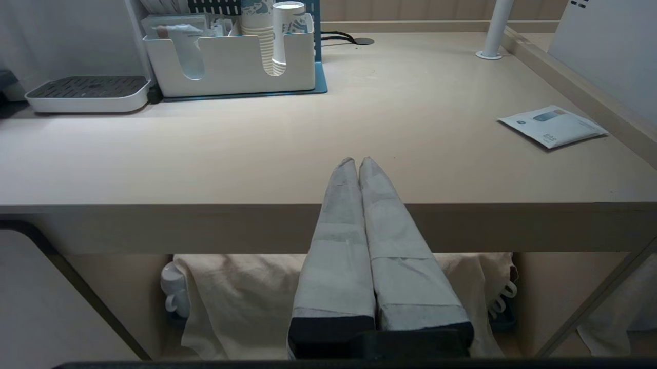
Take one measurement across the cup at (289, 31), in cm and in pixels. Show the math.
Real size ≈ 5.6 cm
Opposite edges: (274, 32), (307, 31)
Apparent size = √((307 − 274)² + (32 − 31)²) = 33 px
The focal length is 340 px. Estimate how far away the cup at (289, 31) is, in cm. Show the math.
Distance = focal length × real size ÷ apparent size = 340 × 5.6 ÷ 33 = 57.7 cm
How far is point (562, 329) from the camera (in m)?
0.619
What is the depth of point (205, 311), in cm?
73.0
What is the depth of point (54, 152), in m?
0.484
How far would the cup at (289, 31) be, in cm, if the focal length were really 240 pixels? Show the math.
Distance = focal length × real size ÷ apparent size = 240 × 5.6 ÷ 33 = 40.7 cm
